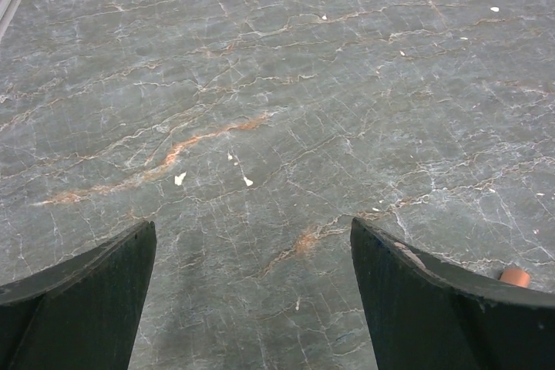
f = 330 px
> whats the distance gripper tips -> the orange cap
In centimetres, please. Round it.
Roughly 15 cm.
